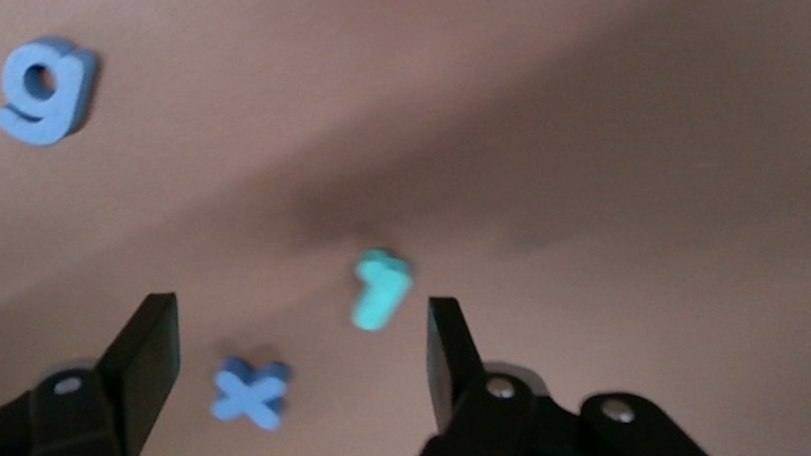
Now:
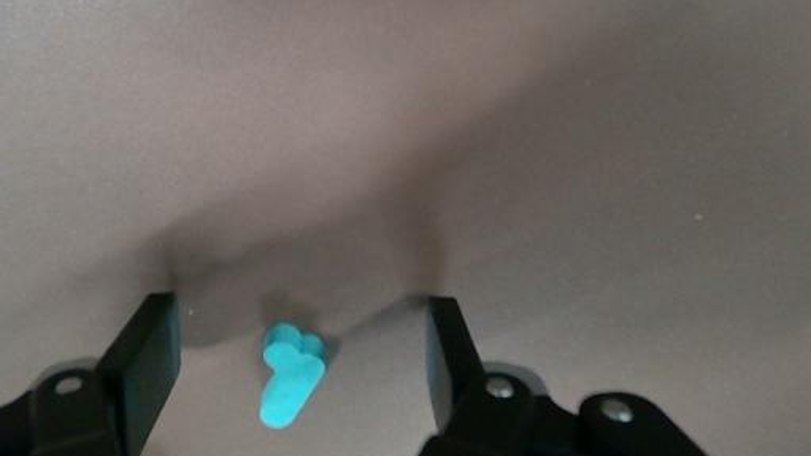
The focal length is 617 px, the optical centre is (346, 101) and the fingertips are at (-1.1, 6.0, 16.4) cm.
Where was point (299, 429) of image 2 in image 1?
[388, 332]
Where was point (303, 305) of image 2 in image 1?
[390, 234]
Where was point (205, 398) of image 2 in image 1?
[311, 306]
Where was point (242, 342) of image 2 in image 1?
[339, 260]
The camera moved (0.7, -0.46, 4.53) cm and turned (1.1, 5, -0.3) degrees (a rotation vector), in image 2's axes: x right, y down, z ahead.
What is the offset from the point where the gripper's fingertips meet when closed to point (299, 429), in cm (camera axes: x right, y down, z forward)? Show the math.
Match in image 1: (388, 332)
Lens distortion: small
Corrected for the turn = (388, 332) rotated by (-1.1, -5, 0.3) degrees = (333, 345)
Shift in y = 345 - 429 = -84 px
Pixels from centre = 345 - 101 = 244 px
Depth = (focal length * move down - pixels from centre * move ahead) / shift = (617 * (-0.46) - 244 * 4.53) / (-84) = (-283.82 - 1105.32) / (-84) = -1389.14 / (-84) = 16.5 cm
Right of the camera = (x - centre x) * depth / focal length = (299 - 346) * 16.5 / 617 = -1.3 cm
Down from the camera = (y - centre y) * depth / focal length = (429 - 101) * 16.5 / 617 = 8.8 cm
Offset = (right, down, depth) - fingertips = (-1.3, 8.8, 16.5) - (-1.1, 6.0, 16.4) = (-0.2, 2.8, 0.1) cm
Between the fingers? no
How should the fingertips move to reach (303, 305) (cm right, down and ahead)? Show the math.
Match in image 1: (390, 234)
Lens distortion: small
Corrected for the turn = (390, 234) rotated by (-1.1, -5, 0.3) degrees = (335, 246)
Shift in y = 246 - 305 = -59 px
Pixels from centre = 246 - 101 = 145 px
Depth = (focal length * move down - pixels from centre * move ahead) / shift = (617 * (-0.46) - 145 * 4.53) / (-59) = (-283.82 - 656.85) / (-59) = -940.67 / (-59) = 15.9 cm
Right of the camera = (x - centre x) * depth / focal length = (303 - 346) * 15.9 / 617 = -1.1 cm
Down from the camera = (y - centre y) * depth / focal length = (305 - 101) * 15.9 / 617 = 5.3 cm
Offset = (right, down, depth) - fingertips = (-1.1, 5.3, 15.9) - (-1.1, 6.0, 16.4) = (0.0, -0.7, -0.5) cm
Between the fingers? yes
